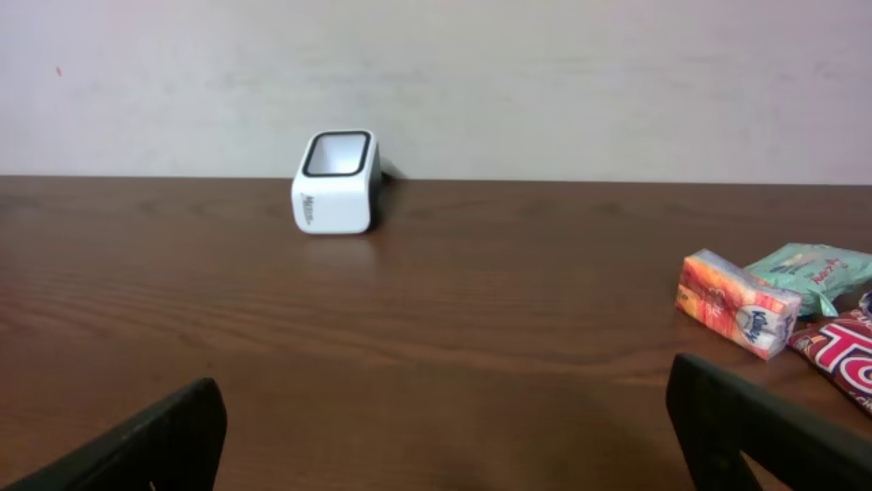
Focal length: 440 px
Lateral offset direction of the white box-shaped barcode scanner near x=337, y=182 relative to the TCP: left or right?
Left

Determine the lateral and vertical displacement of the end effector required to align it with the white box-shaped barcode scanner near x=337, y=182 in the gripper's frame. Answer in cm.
10.2cm left / 6.2cm down

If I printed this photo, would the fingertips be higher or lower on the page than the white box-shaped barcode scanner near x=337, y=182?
Lower

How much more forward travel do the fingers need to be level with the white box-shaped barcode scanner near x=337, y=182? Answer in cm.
37.5cm

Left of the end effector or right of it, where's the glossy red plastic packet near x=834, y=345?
Right

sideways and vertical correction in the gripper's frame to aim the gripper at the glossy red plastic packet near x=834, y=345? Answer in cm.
26.7cm right / 11.2cm down

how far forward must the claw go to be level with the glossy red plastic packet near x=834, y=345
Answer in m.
0.168m

